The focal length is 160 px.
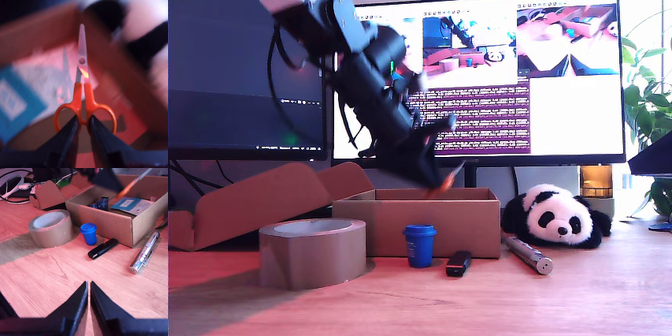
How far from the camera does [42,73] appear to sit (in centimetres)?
21.6

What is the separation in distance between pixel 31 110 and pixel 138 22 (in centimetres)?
17.6

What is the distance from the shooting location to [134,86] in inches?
7.50

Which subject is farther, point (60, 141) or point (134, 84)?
point (134, 84)

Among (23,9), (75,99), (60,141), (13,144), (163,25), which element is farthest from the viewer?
(23,9)

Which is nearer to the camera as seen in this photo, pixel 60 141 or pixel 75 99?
pixel 60 141

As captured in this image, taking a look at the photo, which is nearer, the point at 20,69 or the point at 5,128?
the point at 5,128

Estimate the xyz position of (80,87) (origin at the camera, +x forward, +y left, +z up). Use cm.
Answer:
(13.2, 0.2, -0.3)

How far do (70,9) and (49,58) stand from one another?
73 millimetres

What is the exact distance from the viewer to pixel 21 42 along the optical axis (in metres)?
0.183

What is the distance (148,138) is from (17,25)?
0.207 metres

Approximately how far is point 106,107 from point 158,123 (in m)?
0.096

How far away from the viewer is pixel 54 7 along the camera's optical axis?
263 millimetres

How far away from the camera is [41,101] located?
0.200 meters

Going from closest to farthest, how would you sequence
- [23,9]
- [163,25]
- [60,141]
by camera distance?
[60,141], [163,25], [23,9]

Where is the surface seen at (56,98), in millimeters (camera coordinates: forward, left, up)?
(206, 36, -20)

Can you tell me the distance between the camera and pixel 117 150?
0.079 meters

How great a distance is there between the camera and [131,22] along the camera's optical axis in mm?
213

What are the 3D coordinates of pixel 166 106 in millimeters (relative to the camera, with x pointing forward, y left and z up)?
(164, -85, -24)

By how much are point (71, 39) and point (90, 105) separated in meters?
0.144

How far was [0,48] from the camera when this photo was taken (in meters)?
0.171

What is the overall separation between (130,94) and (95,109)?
0.309 feet

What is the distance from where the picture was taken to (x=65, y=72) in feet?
0.733
